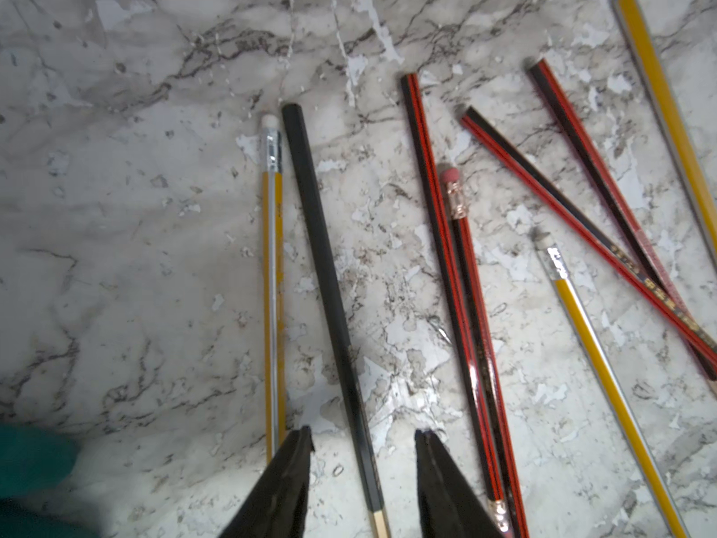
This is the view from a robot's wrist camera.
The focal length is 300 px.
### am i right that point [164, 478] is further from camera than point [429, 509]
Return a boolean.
true

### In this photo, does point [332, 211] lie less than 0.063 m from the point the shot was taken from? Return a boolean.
false

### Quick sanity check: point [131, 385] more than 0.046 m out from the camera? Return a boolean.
true

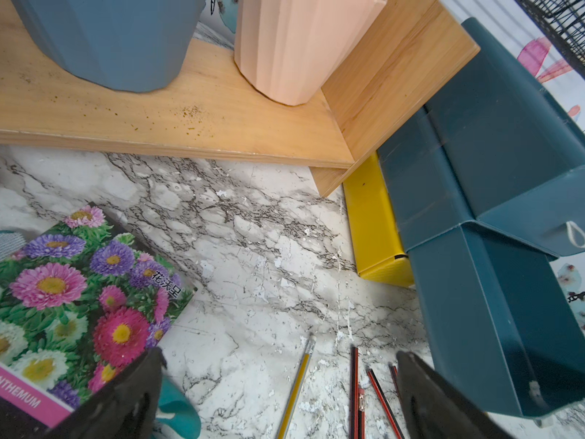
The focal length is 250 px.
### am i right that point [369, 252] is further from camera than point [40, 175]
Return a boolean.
true

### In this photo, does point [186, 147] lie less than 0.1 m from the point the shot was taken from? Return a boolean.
false

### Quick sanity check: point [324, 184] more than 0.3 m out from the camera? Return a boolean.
true

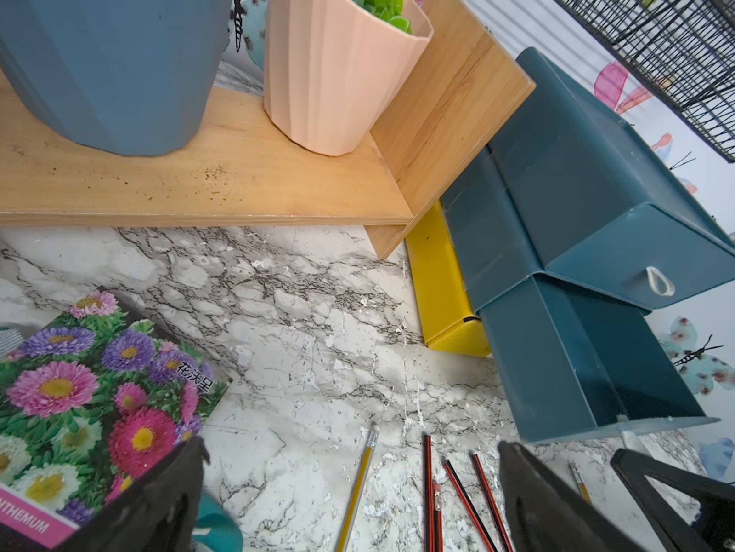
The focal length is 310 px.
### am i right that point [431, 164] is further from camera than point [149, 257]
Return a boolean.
true

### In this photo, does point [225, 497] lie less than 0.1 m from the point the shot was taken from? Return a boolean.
false

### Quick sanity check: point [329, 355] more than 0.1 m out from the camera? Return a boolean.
true

